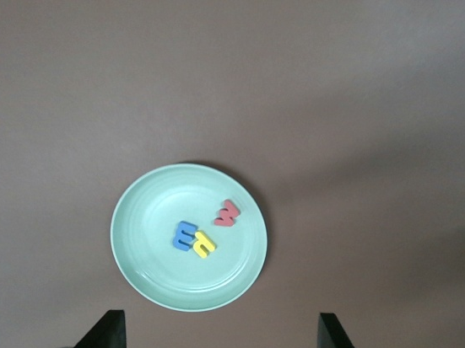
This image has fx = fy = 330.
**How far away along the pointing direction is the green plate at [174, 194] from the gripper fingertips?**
26.2 cm or so.

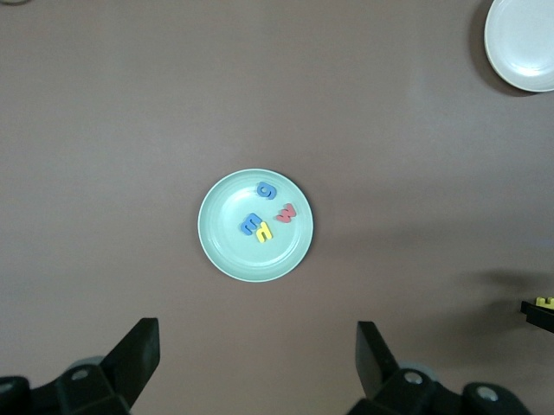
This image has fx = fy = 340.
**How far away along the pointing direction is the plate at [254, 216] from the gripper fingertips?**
43.6 cm or so.

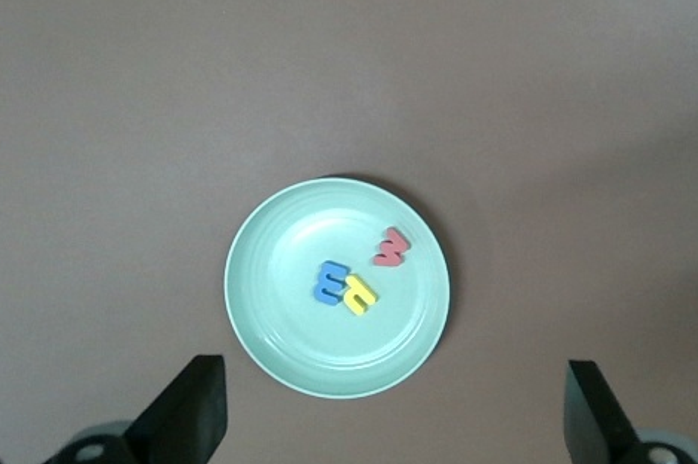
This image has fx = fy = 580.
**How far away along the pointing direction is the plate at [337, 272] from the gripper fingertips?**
35.0 cm or so.

